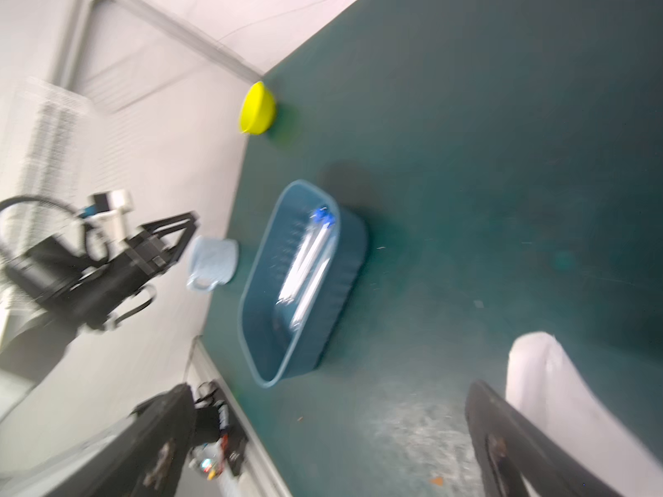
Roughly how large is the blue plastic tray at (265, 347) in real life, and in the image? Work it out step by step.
Physical size ~ 24.2 cm
Opposite edges: (255, 379), (334, 200)
Apparent size = sqrt((334 - 255)**2 + (379 - 200)**2) = 196 px
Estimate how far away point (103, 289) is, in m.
0.378
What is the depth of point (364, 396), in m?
0.308
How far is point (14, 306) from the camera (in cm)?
56.7
